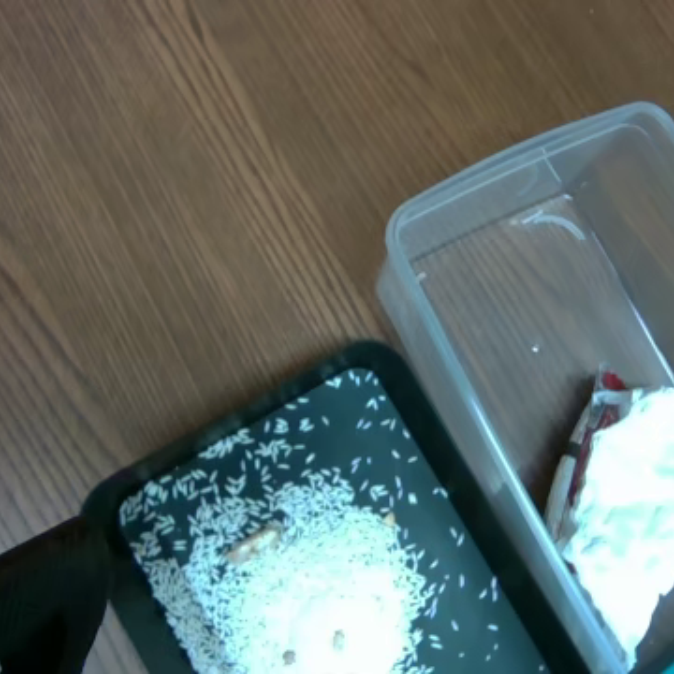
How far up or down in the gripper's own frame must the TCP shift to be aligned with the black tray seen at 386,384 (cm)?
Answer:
11.6 down
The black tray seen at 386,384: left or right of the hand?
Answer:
left
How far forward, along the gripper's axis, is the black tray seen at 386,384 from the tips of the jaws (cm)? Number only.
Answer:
24.9
